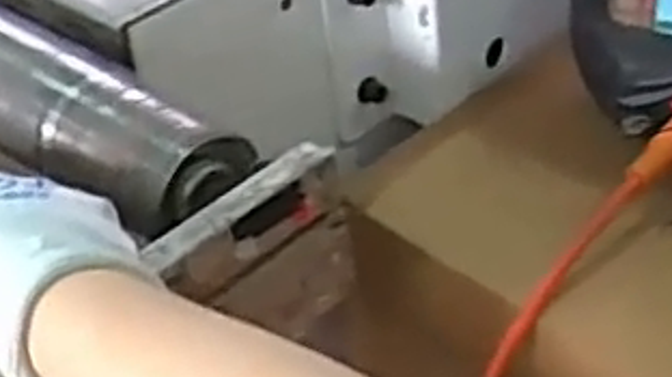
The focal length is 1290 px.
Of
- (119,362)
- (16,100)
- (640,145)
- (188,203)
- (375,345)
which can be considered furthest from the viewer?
(375,345)

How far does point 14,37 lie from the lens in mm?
632

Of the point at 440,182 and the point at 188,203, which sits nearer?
the point at 188,203

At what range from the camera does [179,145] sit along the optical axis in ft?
1.801

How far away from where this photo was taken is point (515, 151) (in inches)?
29.18

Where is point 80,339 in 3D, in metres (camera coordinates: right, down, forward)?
(-0.075, 0.045, 0.387)

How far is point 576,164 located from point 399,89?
0.399 ft

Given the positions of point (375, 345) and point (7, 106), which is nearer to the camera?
point (7, 106)

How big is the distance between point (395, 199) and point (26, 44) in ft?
0.764

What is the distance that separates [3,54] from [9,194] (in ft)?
0.560

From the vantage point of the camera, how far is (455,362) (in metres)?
0.741

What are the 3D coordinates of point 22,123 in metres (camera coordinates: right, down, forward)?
(-0.139, -0.029, 0.586)

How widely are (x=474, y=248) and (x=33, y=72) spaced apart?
253 millimetres

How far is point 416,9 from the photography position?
0.732m

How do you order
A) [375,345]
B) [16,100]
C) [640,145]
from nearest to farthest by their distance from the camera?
[16,100], [640,145], [375,345]

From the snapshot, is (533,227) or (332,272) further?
(533,227)

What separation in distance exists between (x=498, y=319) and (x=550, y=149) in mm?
119

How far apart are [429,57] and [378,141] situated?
0.067 m

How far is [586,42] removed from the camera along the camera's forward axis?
2.332ft

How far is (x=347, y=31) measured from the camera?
0.743 meters

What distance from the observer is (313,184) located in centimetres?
52.6

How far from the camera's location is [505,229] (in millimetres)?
705

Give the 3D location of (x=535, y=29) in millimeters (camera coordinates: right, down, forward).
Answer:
(122, -98, 781)
